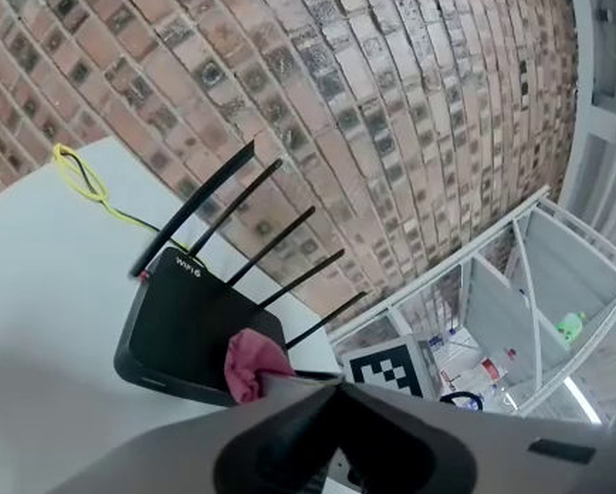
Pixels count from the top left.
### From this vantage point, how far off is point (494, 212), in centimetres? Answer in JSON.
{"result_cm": 76.5}

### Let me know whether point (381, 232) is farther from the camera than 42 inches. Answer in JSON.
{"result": false}

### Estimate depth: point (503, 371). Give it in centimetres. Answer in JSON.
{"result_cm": 57.9}

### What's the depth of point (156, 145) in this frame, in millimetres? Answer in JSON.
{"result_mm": 388}

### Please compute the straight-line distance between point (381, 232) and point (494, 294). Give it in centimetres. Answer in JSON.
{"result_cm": 64.9}

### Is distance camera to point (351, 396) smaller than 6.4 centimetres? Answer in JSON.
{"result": false}

